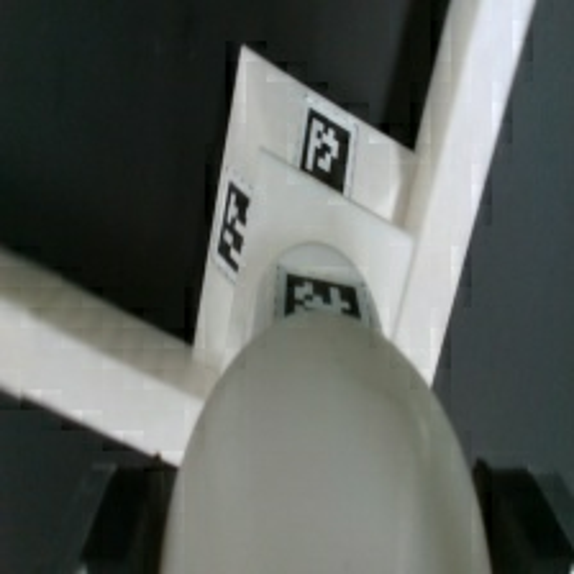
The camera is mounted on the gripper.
- Need depth of the bulb at (x=313, y=449) from the camera. Measure in centimeters. Reply in plain English.
- That's 6.6cm.
- Distance from camera: which is greater, pixel (x=160, y=137) or pixel (x=29, y=526)? Reply in plain English.
- Pixel (x=29, y=526) lies farther out.
- Can you see whether pixel (x=500, y=88) or pixel (x=518, y=301) is farther from the camera? Reply in plain English.
- My answer is pixel (x=518, y=301).
